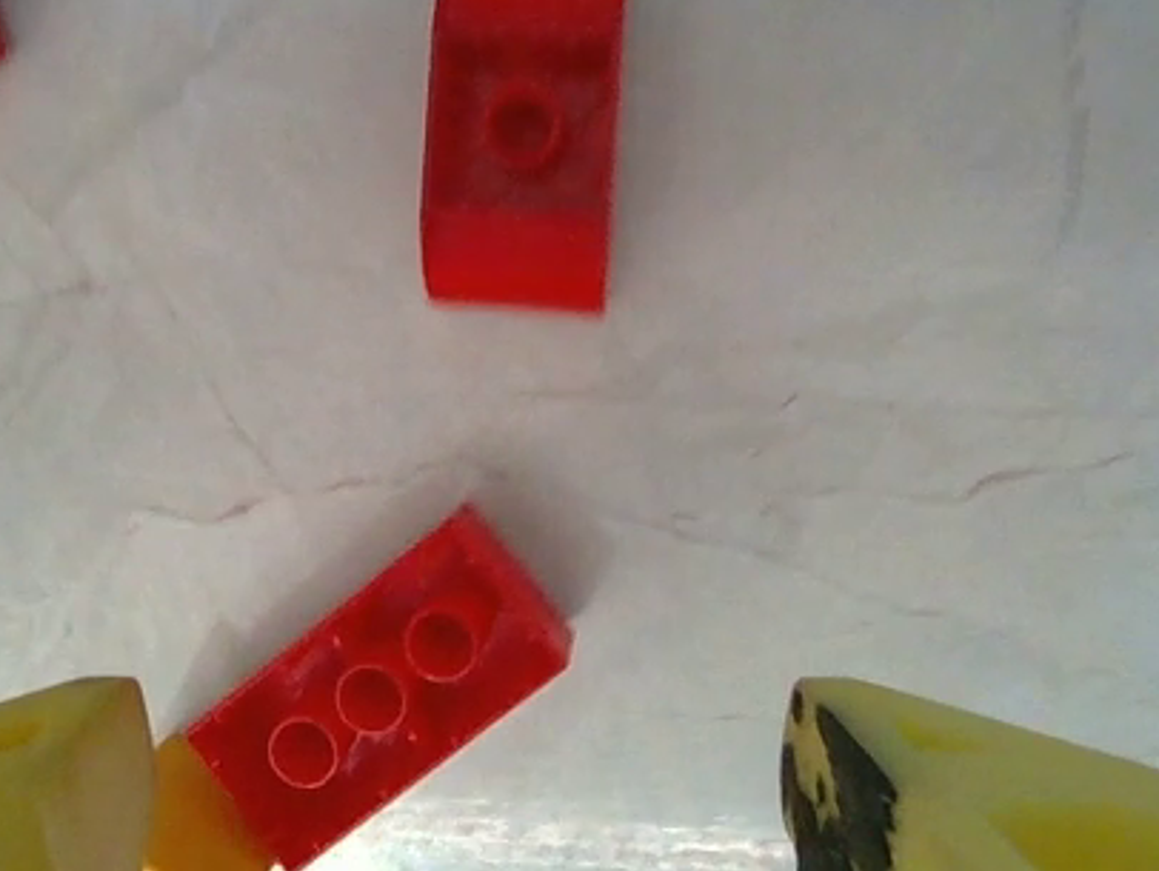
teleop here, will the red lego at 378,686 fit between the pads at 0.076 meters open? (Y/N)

Y

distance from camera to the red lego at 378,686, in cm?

roughly 19.4 centimeters

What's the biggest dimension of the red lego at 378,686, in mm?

roughly 66 millimeters

